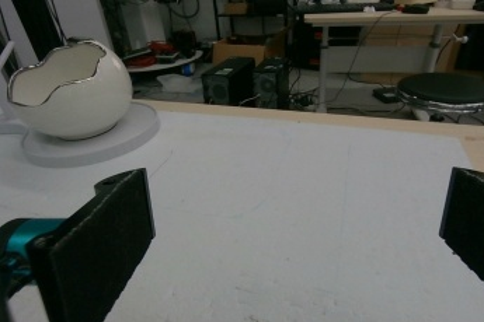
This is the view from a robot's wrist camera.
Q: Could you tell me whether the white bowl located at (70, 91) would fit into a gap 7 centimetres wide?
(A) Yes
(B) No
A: B
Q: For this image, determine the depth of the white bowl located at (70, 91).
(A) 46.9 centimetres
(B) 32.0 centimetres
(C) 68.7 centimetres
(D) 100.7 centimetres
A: B
